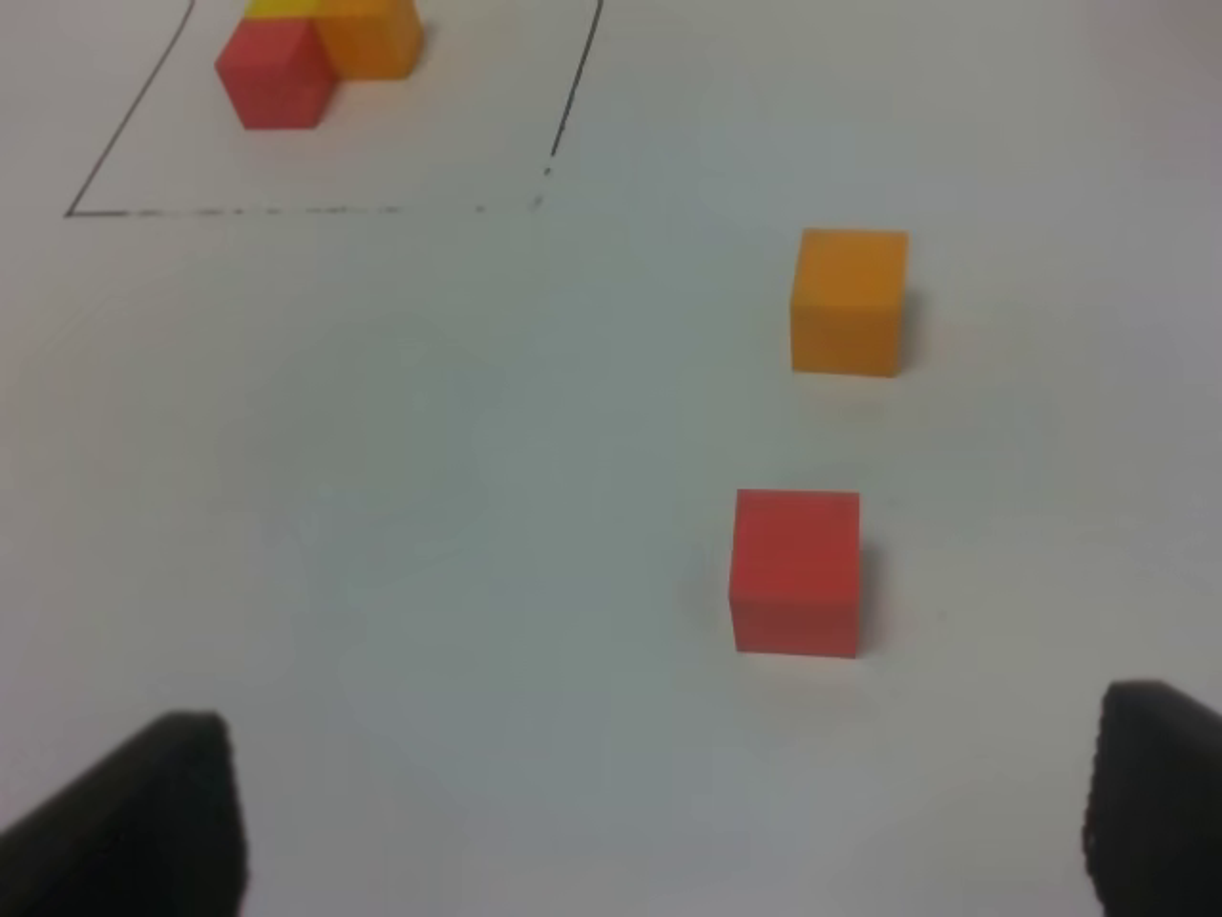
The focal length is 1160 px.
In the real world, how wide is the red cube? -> 1.6 inches
